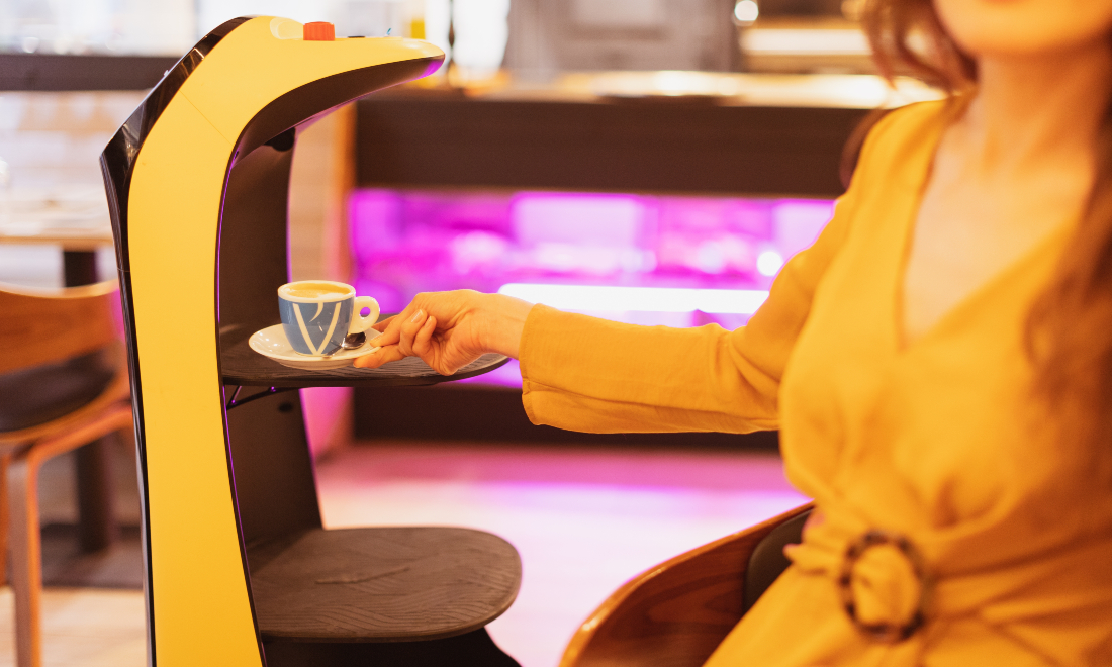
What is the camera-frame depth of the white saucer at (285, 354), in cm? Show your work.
Opposite edges: (248, 342), (380, 347)
Actual size across the line of sight ~ 14.0 cm
Size in the image = sqrt((380 - 248)**2 + (347 - 342)**2) = 132 px
Focal length ~ 880 px
Distance = focal length * actual size / size in the image = 880 * 14.0 / 132 = 93.3 cm
